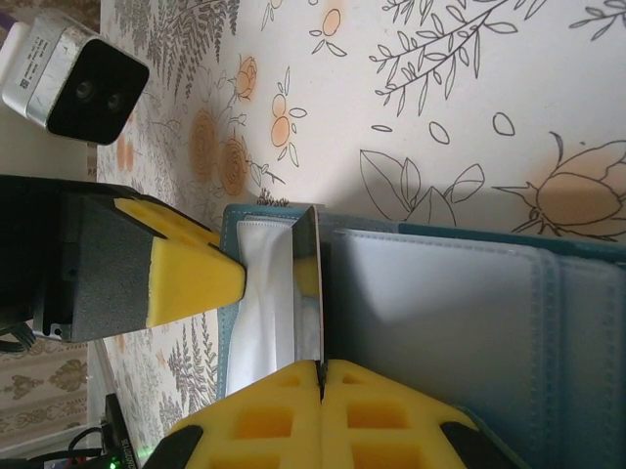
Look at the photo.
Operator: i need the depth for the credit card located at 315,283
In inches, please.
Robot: 3.9 inches.
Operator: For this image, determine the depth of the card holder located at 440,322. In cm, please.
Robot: 7.6 centimeters.
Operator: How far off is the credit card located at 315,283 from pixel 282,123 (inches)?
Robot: 2.8 inches.
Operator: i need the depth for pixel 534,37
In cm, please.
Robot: 7.4 centimeters.
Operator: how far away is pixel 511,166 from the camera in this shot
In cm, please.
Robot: 7.8 centimeters.
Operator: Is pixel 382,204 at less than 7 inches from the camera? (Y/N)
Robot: Y.
